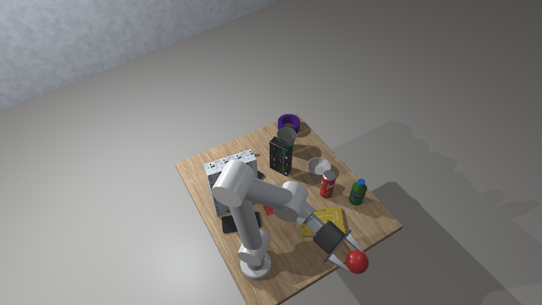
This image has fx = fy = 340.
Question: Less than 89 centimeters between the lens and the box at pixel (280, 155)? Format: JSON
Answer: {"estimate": false}

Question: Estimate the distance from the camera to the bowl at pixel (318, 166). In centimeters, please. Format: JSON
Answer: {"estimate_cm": 155}

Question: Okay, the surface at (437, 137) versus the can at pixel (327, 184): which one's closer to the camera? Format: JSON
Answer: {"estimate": "can at pixel (327, 184)"}

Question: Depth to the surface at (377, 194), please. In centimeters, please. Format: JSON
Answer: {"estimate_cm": 218}

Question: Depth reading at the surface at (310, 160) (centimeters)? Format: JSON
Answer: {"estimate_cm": 154}

